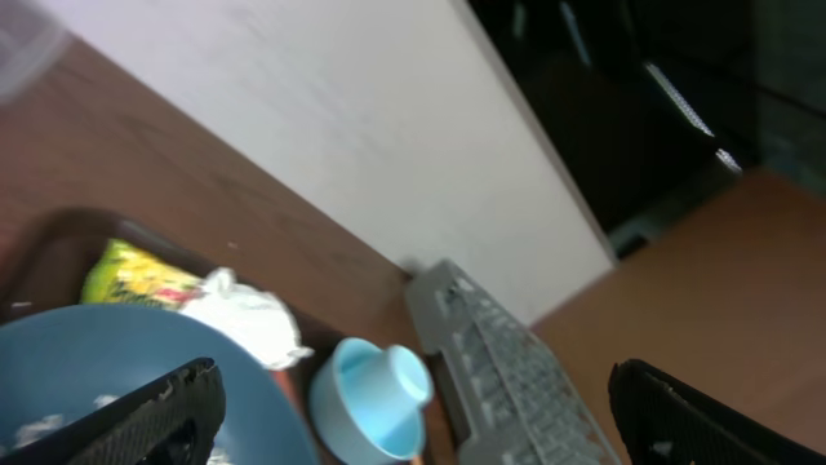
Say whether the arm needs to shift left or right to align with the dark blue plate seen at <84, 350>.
Left, that's it.
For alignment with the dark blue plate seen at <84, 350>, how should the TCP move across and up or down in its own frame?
The gripper should go 7.2in left and 3.4in down.
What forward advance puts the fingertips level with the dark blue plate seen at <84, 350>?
Something like 4.2in.
